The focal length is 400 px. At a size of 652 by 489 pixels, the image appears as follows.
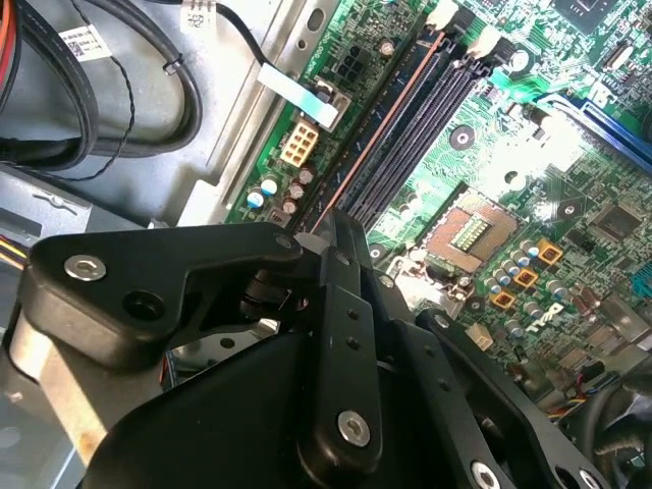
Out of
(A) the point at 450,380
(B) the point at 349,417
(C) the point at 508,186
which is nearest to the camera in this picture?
(B) the point at 349,417

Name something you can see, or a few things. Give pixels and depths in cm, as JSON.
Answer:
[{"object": "ram", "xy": [382, 126], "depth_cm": 15.7}]

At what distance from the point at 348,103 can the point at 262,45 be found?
50 millimetres

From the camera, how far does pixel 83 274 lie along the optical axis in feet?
0.22

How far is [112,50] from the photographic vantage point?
18.3 centimetres

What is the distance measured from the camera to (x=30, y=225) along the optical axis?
0.17 metres

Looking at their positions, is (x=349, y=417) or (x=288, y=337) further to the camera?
(x=288, y=337)

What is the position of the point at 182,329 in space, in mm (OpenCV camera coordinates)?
(-32, 20, 91)

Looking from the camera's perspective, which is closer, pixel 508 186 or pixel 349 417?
pixel 349 417

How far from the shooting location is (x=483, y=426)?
9.4 cm

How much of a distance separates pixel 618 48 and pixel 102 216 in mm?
258

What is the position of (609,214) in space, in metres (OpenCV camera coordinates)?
(0.153, -0.016, 0.215)

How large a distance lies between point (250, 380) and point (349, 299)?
3.4cm

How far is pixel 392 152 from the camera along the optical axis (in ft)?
0.63

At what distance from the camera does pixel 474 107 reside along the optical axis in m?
0.19

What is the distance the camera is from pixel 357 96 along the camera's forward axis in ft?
0.59

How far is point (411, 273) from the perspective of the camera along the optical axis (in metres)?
0.23

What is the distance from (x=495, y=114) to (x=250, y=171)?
0.12m
